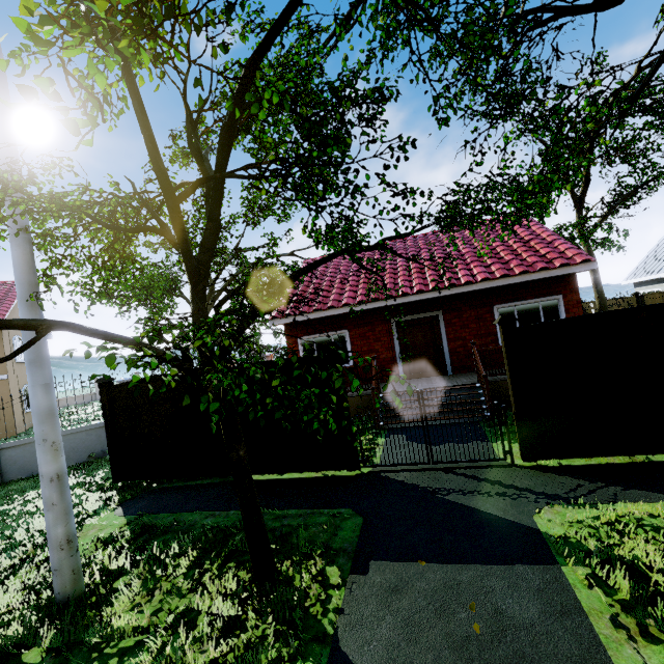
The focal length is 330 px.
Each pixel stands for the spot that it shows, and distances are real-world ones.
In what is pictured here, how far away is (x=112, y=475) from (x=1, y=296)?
63.1ft

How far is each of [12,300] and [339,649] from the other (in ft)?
83.4

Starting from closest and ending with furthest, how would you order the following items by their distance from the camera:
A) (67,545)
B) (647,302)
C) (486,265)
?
(67,545), (486,265), (647,302)

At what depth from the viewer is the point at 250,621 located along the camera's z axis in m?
3.42

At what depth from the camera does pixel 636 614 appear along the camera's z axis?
294 centimetres

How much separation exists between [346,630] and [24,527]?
7.27 m

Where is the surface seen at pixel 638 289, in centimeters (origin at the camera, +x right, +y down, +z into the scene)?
(1988, -273, 2153)

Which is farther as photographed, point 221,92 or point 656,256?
point 656,256

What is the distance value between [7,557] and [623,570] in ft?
27.5

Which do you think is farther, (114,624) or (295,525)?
(295,525)

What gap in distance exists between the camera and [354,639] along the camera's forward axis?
10.3 ft

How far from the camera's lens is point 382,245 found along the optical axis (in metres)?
4.60

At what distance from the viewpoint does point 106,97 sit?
6008 millimetres

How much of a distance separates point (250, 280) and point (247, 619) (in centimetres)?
370

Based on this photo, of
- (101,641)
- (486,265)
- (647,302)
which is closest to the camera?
(101,641)

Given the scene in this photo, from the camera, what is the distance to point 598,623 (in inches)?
115

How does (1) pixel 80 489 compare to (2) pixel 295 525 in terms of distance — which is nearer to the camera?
(2) pixel 295 525

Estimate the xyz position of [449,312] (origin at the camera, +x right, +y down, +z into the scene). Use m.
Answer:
(4.04, -0.66, 11.40)

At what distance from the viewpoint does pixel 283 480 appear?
22.5 ft

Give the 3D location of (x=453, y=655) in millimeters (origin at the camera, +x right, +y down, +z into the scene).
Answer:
(1051, 2785, 2861)

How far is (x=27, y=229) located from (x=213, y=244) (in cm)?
229

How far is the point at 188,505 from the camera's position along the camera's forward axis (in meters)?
6.45

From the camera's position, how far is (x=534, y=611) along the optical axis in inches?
123
